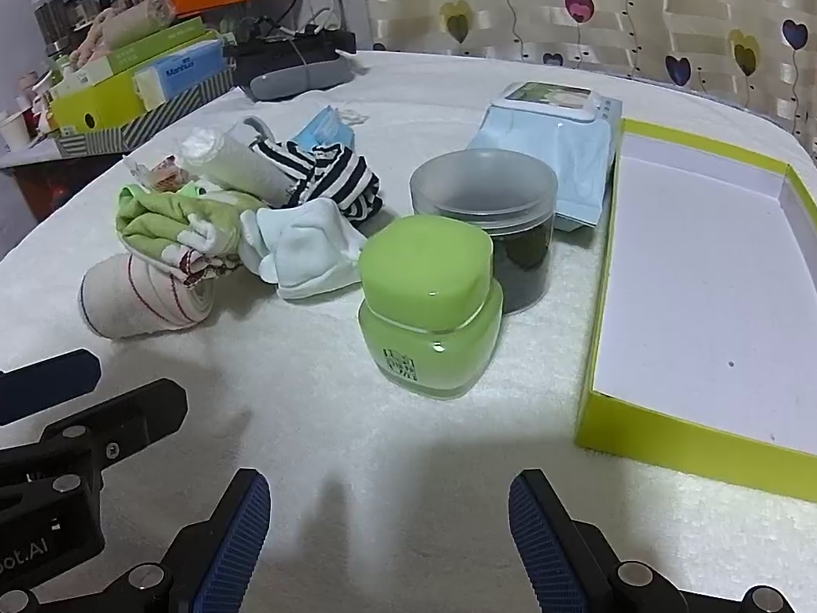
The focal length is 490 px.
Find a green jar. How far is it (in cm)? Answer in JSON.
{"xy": [429, 317], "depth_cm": 17.0}
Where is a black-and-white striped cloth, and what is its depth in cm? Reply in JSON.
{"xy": [333, 171], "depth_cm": 23.8}
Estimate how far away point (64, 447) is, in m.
0.104
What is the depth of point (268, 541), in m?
0.169
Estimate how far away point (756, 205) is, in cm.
27.7
